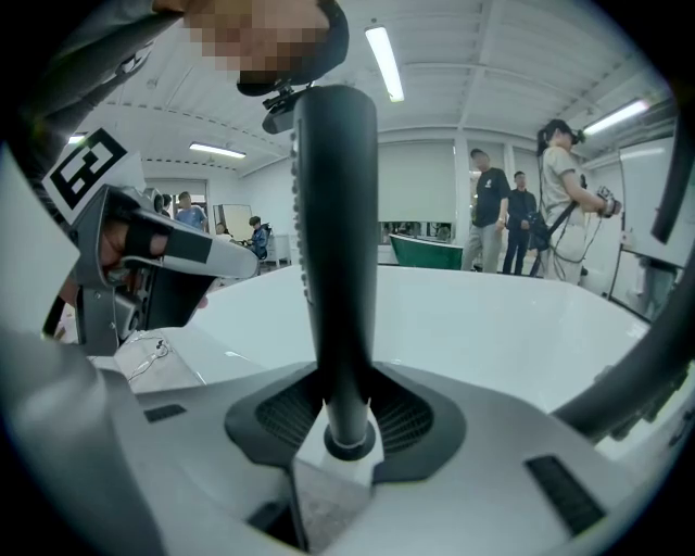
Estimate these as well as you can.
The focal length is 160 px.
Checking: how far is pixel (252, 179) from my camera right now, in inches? It's about 145.7 inches away.
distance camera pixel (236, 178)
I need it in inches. It's about 141.3 inches away.
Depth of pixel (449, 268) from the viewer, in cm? Maybe 226.0 centimeters.
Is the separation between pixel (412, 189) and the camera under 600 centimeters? Yep.
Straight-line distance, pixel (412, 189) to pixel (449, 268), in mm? Close to 1636 millimeters.
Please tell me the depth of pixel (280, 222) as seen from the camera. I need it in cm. Looks like 381.4 centimeters.
